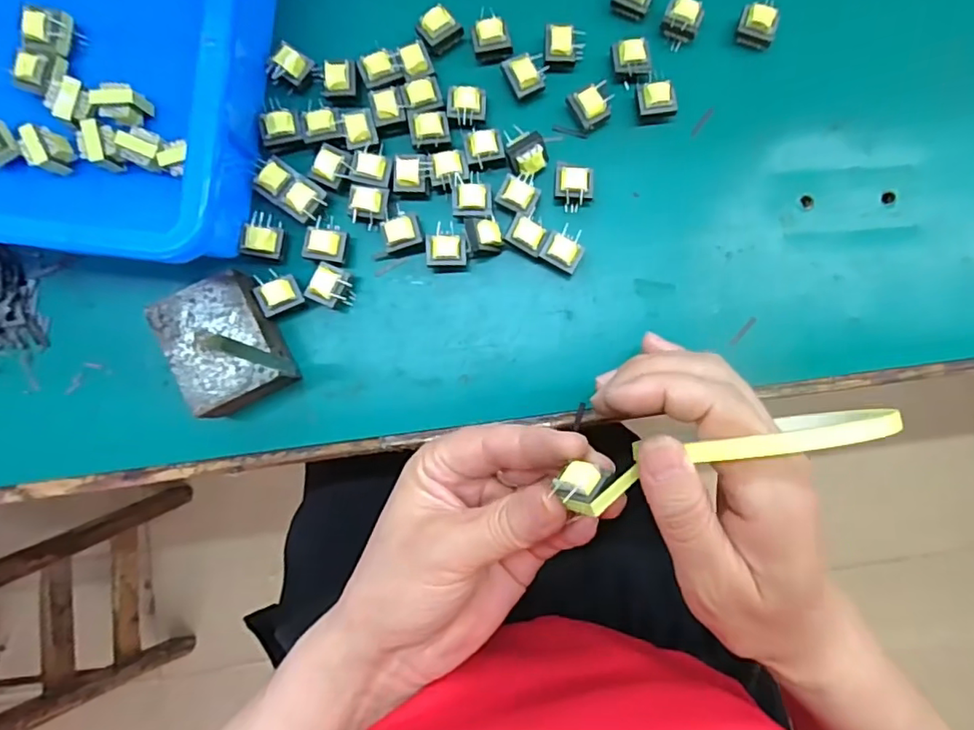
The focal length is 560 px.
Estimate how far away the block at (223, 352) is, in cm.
26.6
